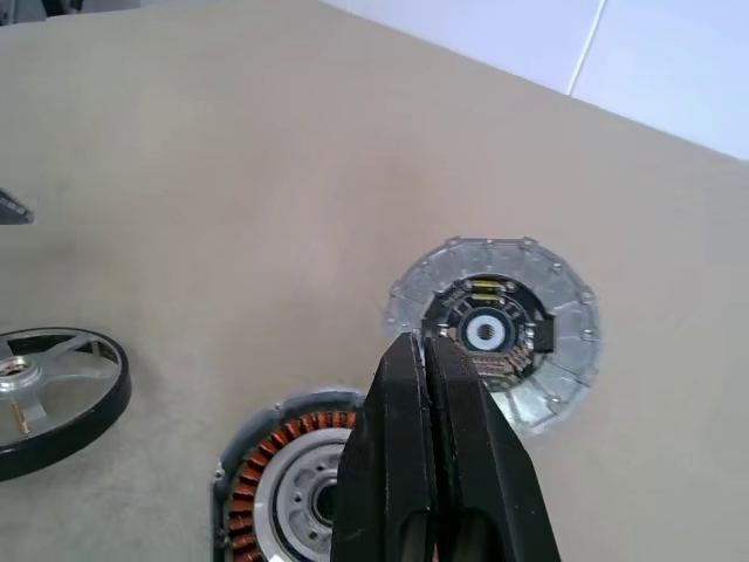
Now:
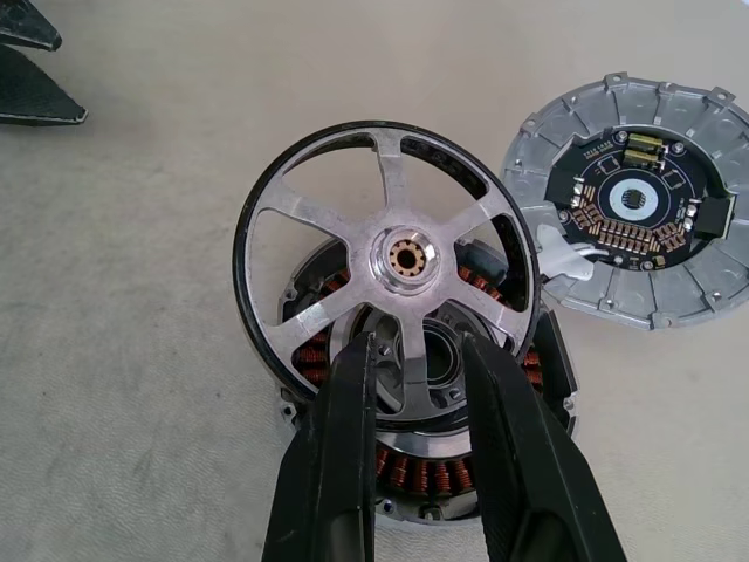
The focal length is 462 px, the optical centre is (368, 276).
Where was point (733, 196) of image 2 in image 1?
[555, 316]
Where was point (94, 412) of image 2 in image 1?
out of view
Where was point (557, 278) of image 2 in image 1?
hidden
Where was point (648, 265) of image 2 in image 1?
[506, 384]
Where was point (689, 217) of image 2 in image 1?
[529, 338]
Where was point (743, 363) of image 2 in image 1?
[639, 436]
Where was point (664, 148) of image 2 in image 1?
[500, 287]
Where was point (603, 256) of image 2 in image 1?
hidden
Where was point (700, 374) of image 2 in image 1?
[600, 455]
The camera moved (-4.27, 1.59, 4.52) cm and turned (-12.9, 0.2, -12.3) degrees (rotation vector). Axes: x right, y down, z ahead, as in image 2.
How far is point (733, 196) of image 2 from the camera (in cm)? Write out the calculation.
Match in image 1: (555, 316)
Lens distortion: small
Without the rotation = (555, 316) rotated by (12.9, -0.2, 12.3) degrees = (551, 251)
Shift in x = 551 - 733 = -182 px
Pixels from centre = 551 - 368 = 183 px
Depth = (focal length * move right - pixels from centre * move ahead) / shift = (462 * (-4.27) - 183 * 4.52) / (-182) = (-1972.74 - 827.16) / (-182) = -2799.9 / (-182) = 15.4 cm
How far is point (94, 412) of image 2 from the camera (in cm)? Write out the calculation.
Match in image 1: out of view, so can't triangulate
Depth by eye: about 12.5 cm
